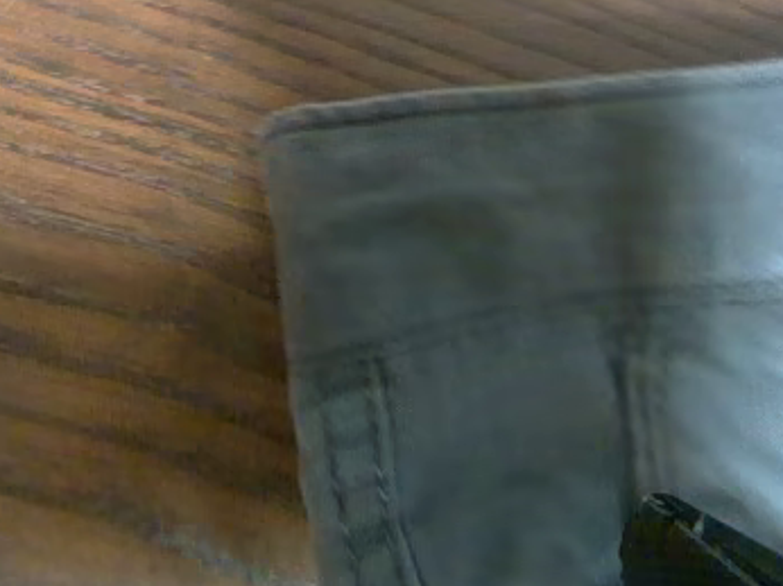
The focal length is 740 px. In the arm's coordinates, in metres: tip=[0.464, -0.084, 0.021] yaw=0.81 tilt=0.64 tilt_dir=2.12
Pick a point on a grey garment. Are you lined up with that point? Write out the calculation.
Grey garment: at (655, 281)
Where the gripper would land if lowered straight down: (273, 506)
Offset right in the image ≈ 0.070 m
Offset up in the image ≈ 0.040 m
Image right, in the arm's axes = (cos(yaw), sin(yaw)) = (cos(0.81), sin(0.81)) = (0.689, 0.724)
Image up, in the arm's axes = (-sin(yaw), cos(yaw)) = (-0.724, 0.689)
Move = offset right * image right + offset up * image up = 0.070 * (0.689, 0.724) + 0.040 * (-0.724, 0.689) = (0.019, 0.078) m
Target = tip + move = (0.464, -0.084) + (0.019, 0.078) = (0.483, -0.006) m
Distance to move = sqrt(0.019^2 + 0.078^2) = 0.080 m
Lined up (within 0.02 m)? 0.080 >= 0.02, so no
